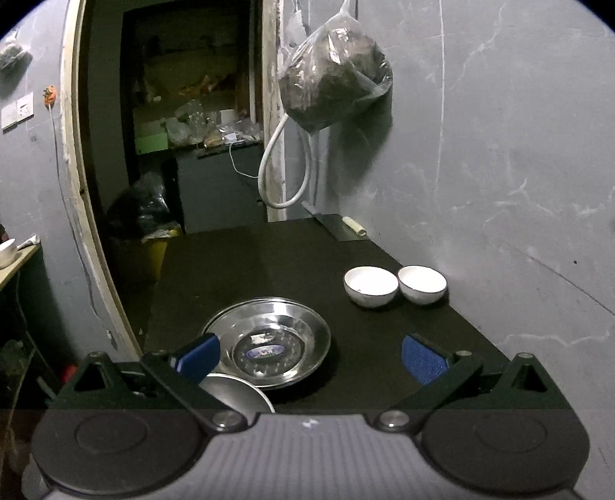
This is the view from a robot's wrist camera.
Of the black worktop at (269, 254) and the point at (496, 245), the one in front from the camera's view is the point at (496, 245).
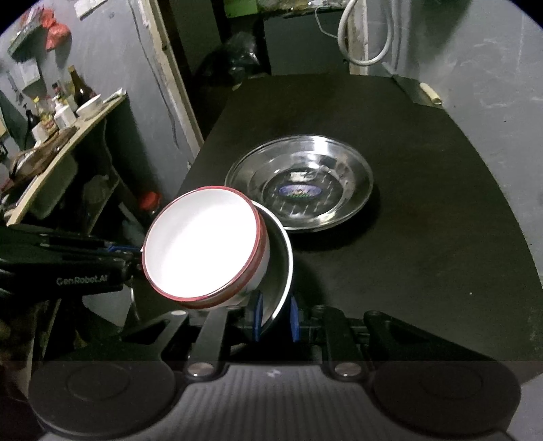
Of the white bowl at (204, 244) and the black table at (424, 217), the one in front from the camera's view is the white bowl.
